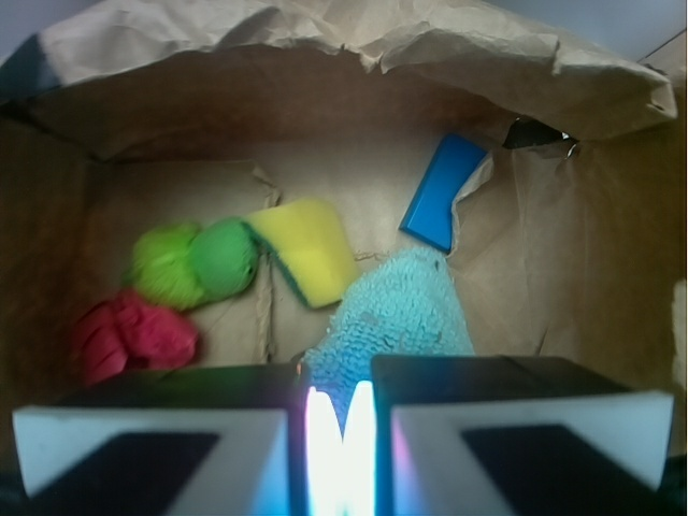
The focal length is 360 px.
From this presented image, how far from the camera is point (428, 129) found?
22.8 centimetres

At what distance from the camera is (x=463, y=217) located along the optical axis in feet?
0.73

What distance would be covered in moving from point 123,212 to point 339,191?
135mm

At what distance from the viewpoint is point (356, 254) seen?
21.7 cm

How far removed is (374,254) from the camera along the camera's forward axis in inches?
8.54

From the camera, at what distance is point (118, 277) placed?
20.9 cm

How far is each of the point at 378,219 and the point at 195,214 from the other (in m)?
0.11

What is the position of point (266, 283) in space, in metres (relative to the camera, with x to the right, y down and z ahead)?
(-0.037, 0.013, 0.213)

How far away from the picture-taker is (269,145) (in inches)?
8.87

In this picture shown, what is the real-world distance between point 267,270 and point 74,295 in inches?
4.64

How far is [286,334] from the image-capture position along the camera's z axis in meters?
0.21

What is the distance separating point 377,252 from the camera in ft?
0.71

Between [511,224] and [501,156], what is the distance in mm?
47

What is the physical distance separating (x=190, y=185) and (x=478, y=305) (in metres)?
0.19

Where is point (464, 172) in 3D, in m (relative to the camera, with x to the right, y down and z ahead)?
(0.087, -0.056, 0.223)

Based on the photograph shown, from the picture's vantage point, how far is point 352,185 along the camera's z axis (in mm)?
221

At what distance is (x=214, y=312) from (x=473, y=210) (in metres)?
0.17

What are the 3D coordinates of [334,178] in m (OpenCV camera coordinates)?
(0.005, -0.051, 0.221)
